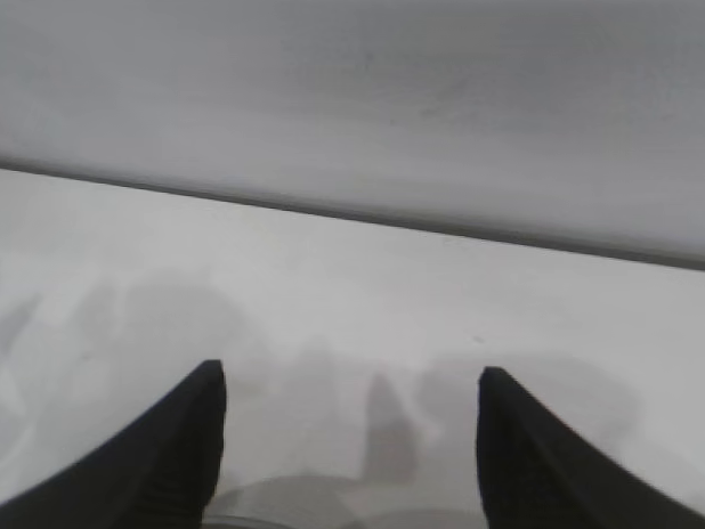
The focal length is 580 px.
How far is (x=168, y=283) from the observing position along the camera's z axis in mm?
373

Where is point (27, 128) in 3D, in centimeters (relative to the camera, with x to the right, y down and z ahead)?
(-26.7, -11.2, 48.6)

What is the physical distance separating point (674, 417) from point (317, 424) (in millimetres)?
165

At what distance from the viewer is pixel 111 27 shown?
1.092 ft

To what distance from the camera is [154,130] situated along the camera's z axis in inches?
16.68

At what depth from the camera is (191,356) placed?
343 millimetres

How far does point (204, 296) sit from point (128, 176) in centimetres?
19.8

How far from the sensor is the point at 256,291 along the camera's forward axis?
1.160 ft

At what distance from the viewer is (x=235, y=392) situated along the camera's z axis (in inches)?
12.80

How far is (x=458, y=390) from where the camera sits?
29.4 cm

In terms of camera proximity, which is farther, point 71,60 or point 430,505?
point 71,60

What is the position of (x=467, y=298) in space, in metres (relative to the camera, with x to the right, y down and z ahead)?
(0.063, 0.018, 0.319)

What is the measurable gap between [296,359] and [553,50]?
0.200m

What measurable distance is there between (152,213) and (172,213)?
1.6cm

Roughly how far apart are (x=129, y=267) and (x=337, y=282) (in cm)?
14.5

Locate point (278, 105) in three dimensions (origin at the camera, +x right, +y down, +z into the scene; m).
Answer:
(-0.044, -0.095, 0.347)

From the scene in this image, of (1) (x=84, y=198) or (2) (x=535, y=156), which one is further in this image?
(1) (x=84, y=198)

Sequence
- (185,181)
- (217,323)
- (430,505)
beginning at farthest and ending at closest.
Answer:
(185,181) → (217,323) → (430,505)

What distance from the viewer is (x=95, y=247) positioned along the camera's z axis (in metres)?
0.404

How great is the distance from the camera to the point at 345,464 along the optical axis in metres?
0.286

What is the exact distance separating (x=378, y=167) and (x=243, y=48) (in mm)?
110

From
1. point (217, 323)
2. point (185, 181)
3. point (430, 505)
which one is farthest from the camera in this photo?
point (185, 181)
